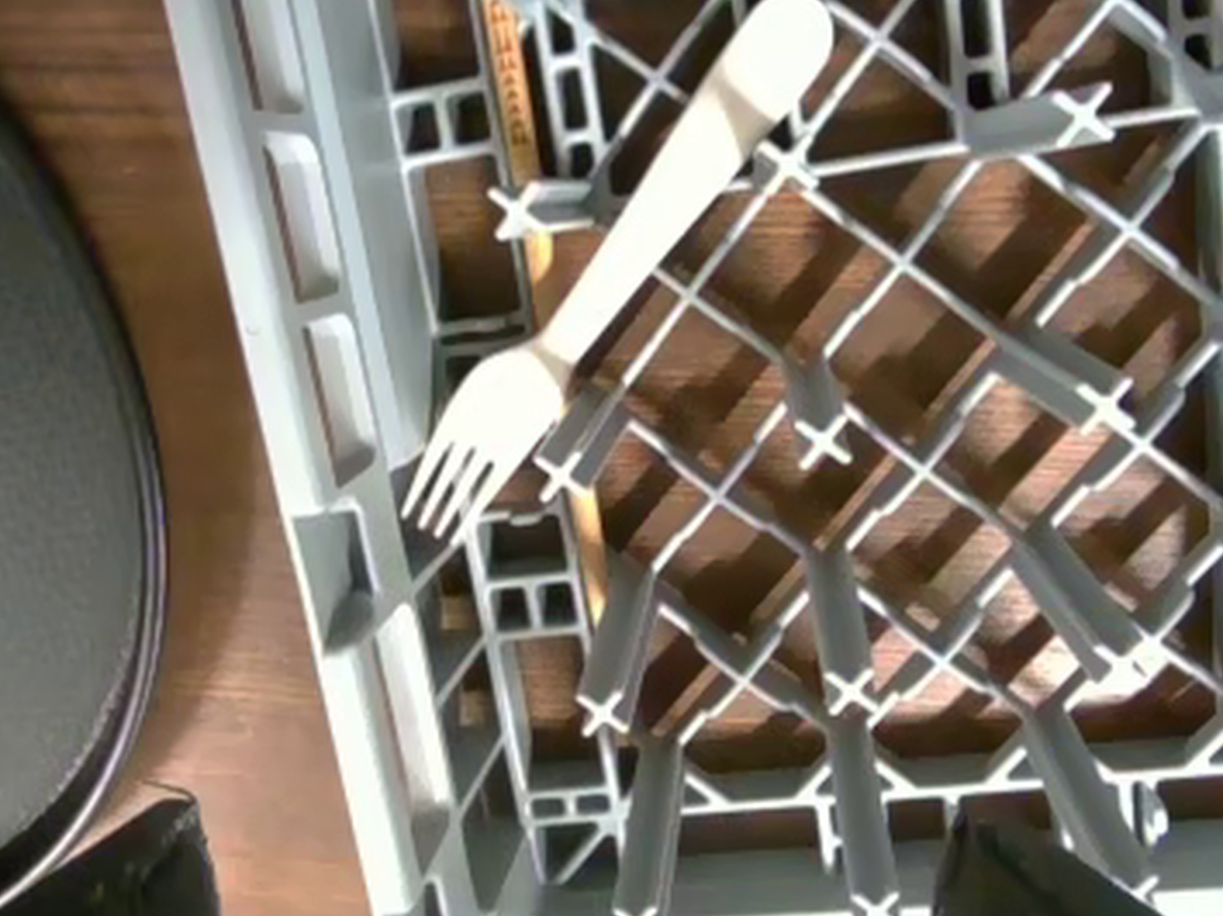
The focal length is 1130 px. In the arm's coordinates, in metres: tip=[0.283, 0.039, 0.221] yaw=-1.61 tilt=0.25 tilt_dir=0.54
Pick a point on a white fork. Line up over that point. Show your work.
White fork: pixel (623, 250)
Going straight down, the gripper lands at: (696, 403)
Gap right in the picture ≈ -0.017 m
Gap up in the picture ≈ 0.043 m
Picture right, in the arm's axes = (cos(yaw), sin(yaw)) = (cos(-1.61), sin(-1.61)) = (-0.039, -0.999)
Picture up, in the arm's axes = (-sin(yaw), cos(yaw)) = (0.999, -0.039)
Move = gap right × picture right + gap up × picture up = -0.017 × (-0.039, -0.999) + 0.043 × (0.999, -0.039) = (0.044, 0.015) m
Goal = tip + move = (0.283, 0.039) + (0.044, 0.015) = (0.327, 0.054) m
Length of the move = √(0.044² + 0.015²) = 0.046 m
Lined up before the move (within 0.02 m)? 0.046 ≥ 0.02, so no
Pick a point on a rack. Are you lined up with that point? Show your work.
Rack: pixel (350, 530)
Going straight down, the gripper lands at: (696, 403)
Gap right in the picture ≈ -0.072 m
Gap up in the picture ≈ -0.017 m
Picture right, in the arm's axes = (cos(yaw), sin(yaw)) = (cos(-1.61), sin(-1.61)) = (-0.039, -0.999)
Picture up, in the arm's axes = (-sin(yaw), cos(yaw)) = (0.999, -0.039)
Move = gap right × picture right + gap up × picture up = -0.072 × (-0.039, -0.999) + (-0.017) × (0.999, -0.039) = (-0.014, 0.073) m
Goal = tip + move = (0.283, 0.039) + (-0.014, 0.073) = (0.269, 0.112) m
Length of the move = √((-0.014)² + 0.073²) = 0.074 m
Lined up (within 0.02 m)? 0.074 ≥ 0.02, so no
